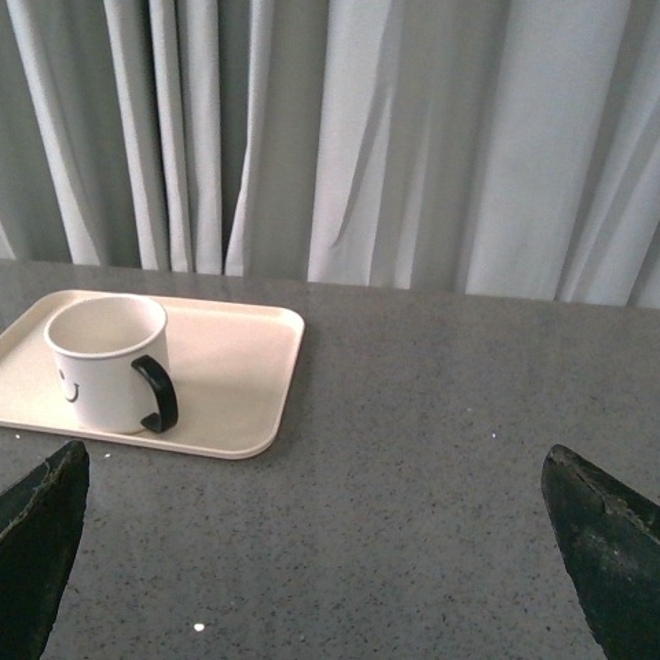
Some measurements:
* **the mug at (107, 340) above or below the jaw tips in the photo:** above
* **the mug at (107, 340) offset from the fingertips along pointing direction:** 34.0 centimetres
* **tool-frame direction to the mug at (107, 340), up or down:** down
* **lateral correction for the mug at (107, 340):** left
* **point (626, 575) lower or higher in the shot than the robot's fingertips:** lower
